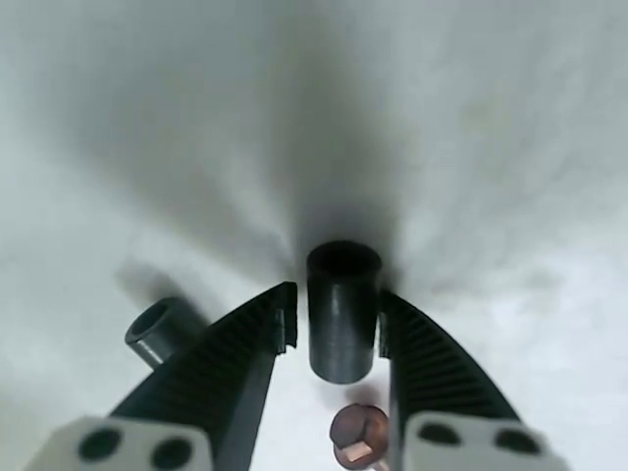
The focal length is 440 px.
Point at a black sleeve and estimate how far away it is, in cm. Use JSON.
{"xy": [343, 314], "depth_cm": 11.3}
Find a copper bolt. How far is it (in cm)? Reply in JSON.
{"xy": [358, 438], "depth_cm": 13.7}
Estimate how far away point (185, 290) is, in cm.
13.7
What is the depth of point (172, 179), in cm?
11.5
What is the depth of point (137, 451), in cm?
7.1
